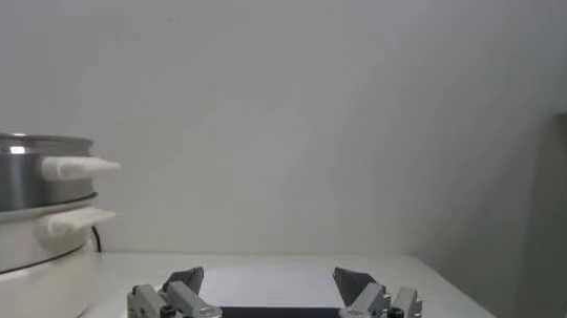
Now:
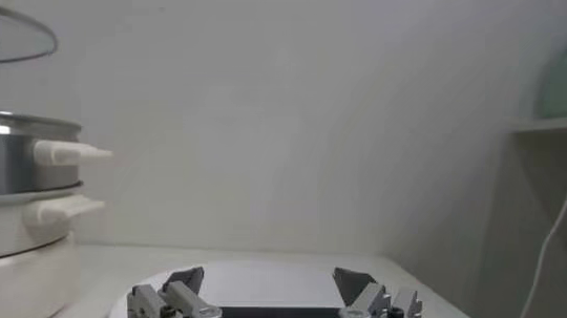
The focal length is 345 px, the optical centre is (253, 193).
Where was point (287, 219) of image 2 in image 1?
[305, 221]
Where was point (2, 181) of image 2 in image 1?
[14, 197]
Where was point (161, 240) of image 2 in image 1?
[181, 246]
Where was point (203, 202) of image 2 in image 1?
[220, 206]
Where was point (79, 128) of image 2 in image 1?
[90, 142]
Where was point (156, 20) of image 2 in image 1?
[167, 31]
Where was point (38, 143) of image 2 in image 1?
[46, 160]
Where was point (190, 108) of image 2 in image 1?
[203, 115]
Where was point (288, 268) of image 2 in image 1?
[304, 271]
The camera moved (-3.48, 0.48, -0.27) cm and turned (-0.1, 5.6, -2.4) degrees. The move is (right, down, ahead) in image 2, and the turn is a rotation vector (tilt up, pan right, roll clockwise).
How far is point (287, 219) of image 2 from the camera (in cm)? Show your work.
In image 1: (305, 221)
Lens distortion: small
Without the rotation = (305, 221) rotated by (0.1, -5.6, 2.4) degrees = (270, 222)
Disparity in x = 270 - 287 = -17 px
Pixels from centre = 270 - 253 = 17 px
Depth = (focal length × move right - pixels from centre × move ahead) / disparity = (345 × (-3.48) - 17 × (-0.27)) / (-17) = (-1200.6 - (-4.59)) / (-17) = -1196.01 / (-17) = 70.4 cm
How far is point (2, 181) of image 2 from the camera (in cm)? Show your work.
In image 1: (14, 197)
Lens distortion: small
Without the rotation = (14, 197) rotated by (0.1, -5.6, 2.4) degrees = (-40, 185)
Disparity in x = -40 - 2 = -42 px
Pixels from centre = -40 - 253 = -293 px
Depth = (focal length × move right - pixels from centre × move ahead) / disparity = (345 × (-3.48) - (-293) × (-0.27)) / (-42) = (-1200.6 - 79.11) / (-42) = -1279.71 / (-42) = 30.5 cm
